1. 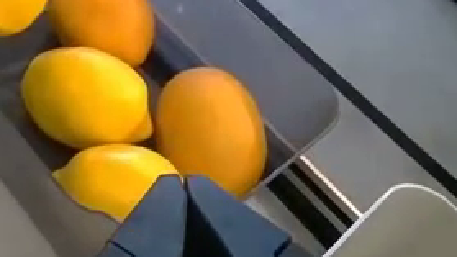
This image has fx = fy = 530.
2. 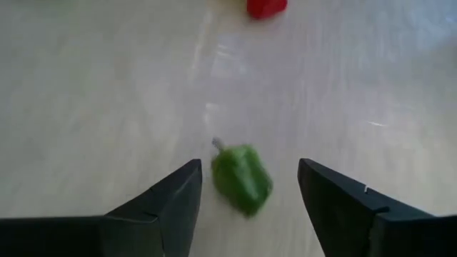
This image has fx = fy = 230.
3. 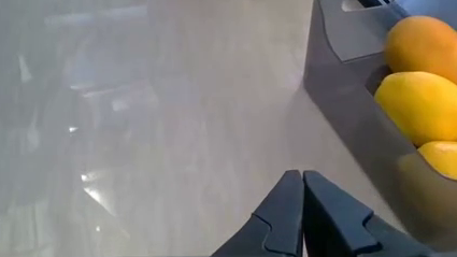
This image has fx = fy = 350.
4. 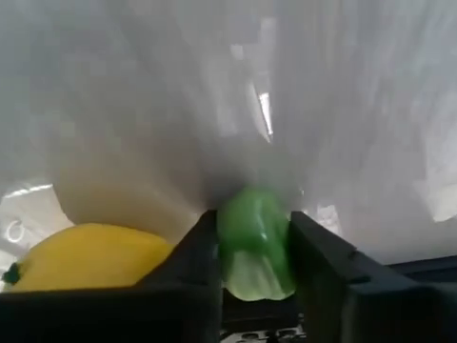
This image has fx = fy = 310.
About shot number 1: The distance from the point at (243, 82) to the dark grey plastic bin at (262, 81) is 1.3 cm.
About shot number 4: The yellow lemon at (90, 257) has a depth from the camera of 8.5 cm.
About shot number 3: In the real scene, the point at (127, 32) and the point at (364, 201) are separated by 23.7 cm, point to point.
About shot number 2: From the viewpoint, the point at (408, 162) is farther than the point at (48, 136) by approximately 3.5 cm.
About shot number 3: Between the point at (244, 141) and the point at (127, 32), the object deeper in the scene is the point at (127, 32).
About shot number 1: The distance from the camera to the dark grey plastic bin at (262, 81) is 29.3 cm.
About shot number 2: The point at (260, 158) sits 13.7 cm from the camera.
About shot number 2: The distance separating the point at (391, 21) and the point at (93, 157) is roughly 28.2 cm.
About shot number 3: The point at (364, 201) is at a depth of 22.2 cm.
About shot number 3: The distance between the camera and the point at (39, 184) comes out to 22.0 cm.
